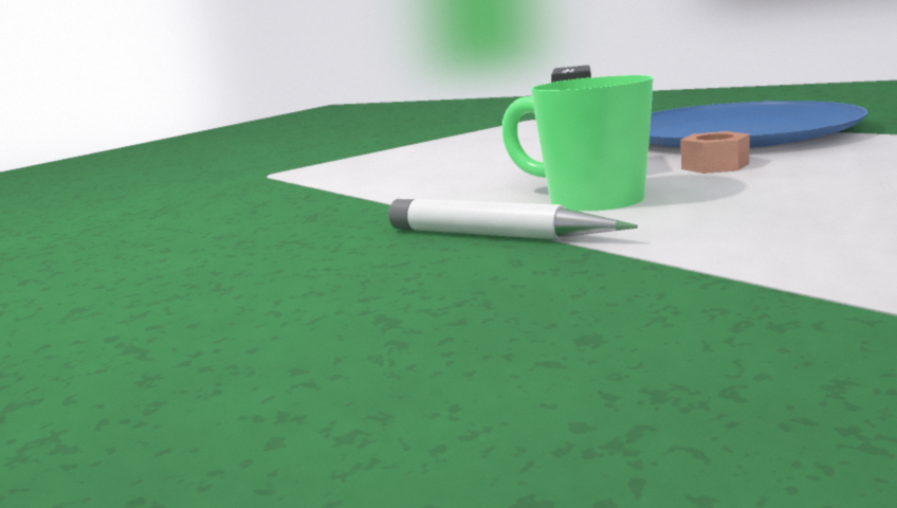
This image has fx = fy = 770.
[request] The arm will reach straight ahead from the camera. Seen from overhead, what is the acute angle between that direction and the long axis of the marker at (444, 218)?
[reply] 55 degrees.
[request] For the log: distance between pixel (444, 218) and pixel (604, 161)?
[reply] 9.5 centimetres.
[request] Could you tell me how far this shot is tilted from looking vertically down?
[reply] 74 degrees.
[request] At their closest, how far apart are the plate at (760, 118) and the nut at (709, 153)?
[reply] 1.0 centimetres.
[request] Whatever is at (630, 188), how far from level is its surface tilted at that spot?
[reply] 84 degrees.
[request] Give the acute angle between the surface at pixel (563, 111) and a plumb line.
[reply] 5 degrees.
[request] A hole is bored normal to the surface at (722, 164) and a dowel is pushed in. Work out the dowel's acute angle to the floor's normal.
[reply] 90 degrees.
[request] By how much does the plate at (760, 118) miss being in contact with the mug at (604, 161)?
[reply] 10.1 centimetres.
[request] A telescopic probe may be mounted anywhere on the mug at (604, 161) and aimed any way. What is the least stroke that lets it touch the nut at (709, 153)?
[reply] 5.8 centimetres.
